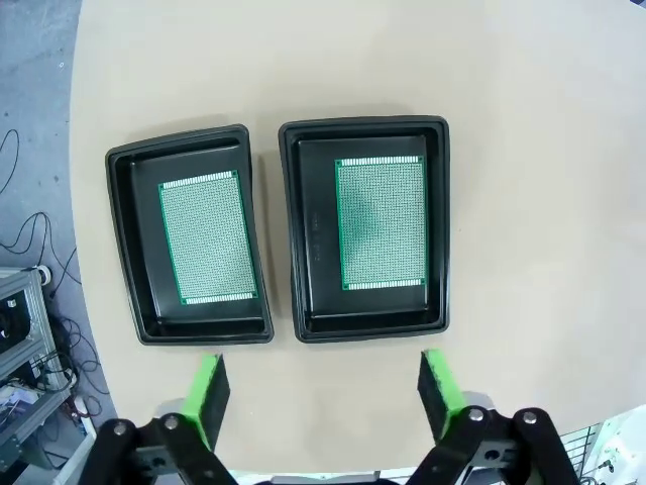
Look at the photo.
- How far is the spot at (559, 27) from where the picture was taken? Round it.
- Approximately 0.28 metres.
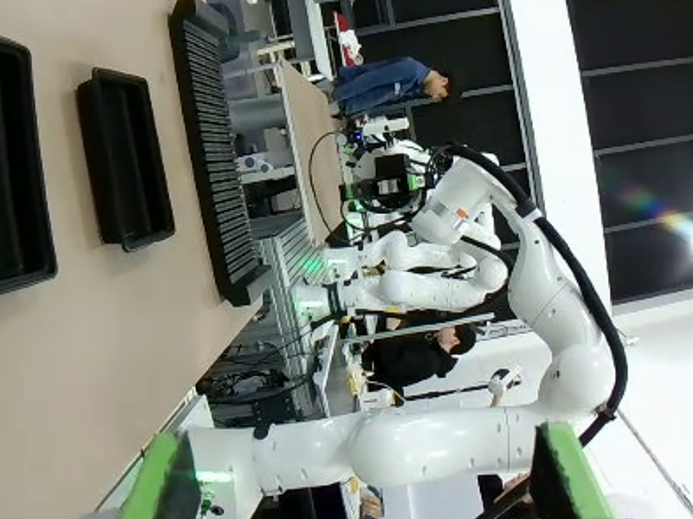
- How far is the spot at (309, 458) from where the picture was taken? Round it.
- Approximately 0.98 metres.
